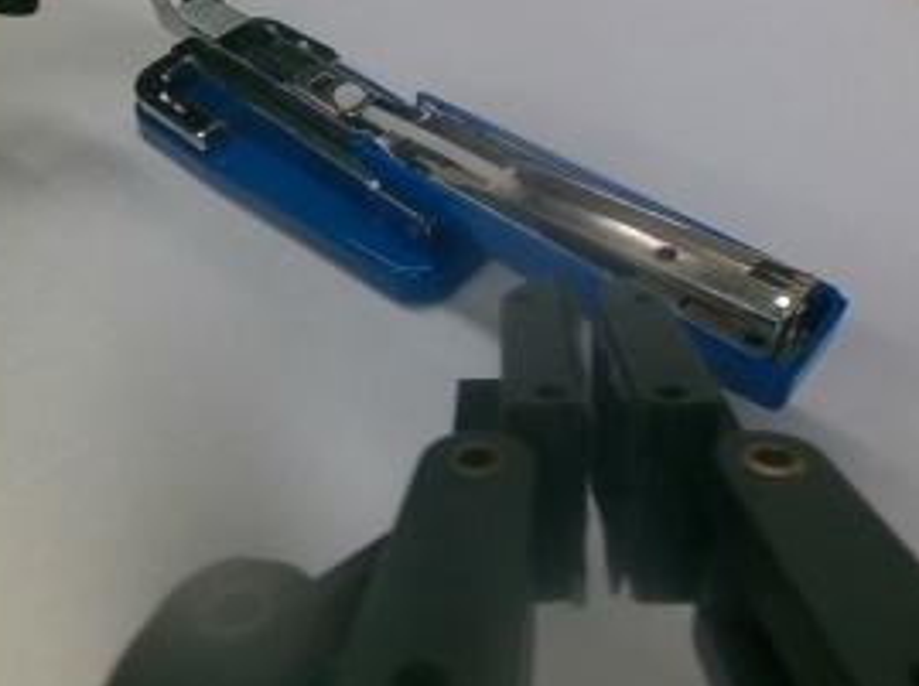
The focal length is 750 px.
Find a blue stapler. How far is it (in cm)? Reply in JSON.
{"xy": [398, 182], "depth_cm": 17.5}
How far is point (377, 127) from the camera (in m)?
0.18
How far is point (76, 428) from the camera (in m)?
0.17
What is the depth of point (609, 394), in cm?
8.0
